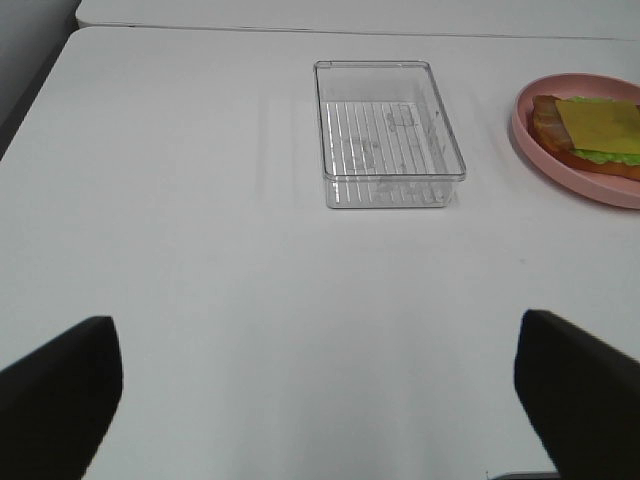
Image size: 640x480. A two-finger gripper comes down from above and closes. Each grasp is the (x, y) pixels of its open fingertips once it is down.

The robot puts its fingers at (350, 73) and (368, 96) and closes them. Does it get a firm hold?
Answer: Yes

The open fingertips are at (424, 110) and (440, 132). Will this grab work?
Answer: No

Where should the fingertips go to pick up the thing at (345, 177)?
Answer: [[411, 130], [462, 135]]

